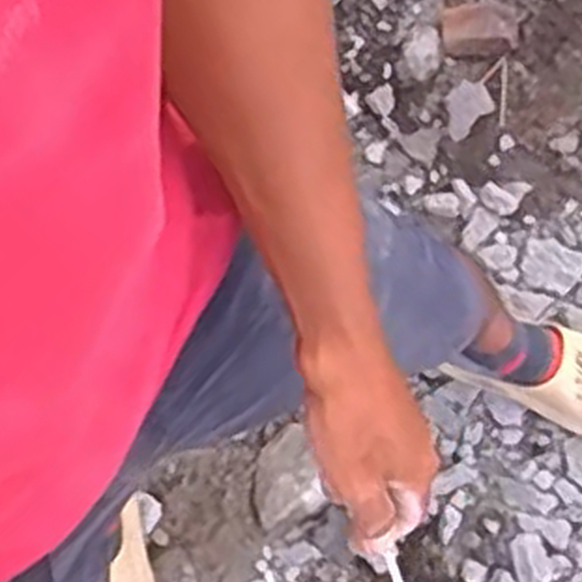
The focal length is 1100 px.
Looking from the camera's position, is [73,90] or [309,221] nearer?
[73,90]

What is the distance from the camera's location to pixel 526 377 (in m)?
1.232

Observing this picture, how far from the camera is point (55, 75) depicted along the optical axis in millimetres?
286

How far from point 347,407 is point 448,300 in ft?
1.137

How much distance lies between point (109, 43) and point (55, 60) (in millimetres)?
19

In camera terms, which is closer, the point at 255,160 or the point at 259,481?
the point at 255,160

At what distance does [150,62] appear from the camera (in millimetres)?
317

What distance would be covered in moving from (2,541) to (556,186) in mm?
1069

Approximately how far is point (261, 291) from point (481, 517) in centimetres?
72.7

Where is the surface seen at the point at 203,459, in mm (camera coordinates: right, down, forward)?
(-108, 209, 1365)

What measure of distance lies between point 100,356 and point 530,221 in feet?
3.387

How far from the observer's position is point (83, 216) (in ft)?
1.078

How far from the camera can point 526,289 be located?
133.3 cm

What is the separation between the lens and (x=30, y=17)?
10.61 inches

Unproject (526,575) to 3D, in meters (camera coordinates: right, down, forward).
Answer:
(0.274, 0.330, 1.242)

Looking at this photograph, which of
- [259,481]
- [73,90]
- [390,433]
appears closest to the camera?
[73,90]

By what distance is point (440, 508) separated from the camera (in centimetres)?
127.3

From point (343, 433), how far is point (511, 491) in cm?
78.8

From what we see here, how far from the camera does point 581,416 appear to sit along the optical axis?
124.5cm

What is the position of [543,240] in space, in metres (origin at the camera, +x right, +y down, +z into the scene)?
(0.315, -0.063, 1.356)

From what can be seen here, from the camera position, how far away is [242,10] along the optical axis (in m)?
0.430

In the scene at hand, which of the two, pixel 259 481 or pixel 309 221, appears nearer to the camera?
pixel 309 221

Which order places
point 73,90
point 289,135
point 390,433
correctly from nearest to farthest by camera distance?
point 73,90
point 289,135
point 390,433
